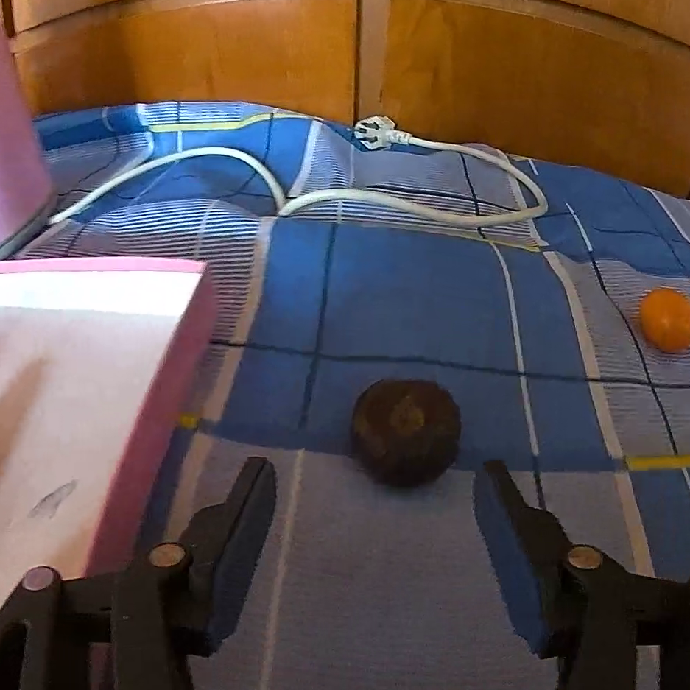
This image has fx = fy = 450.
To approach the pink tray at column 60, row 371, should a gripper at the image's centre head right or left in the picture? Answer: left
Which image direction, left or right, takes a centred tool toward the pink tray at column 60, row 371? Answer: left
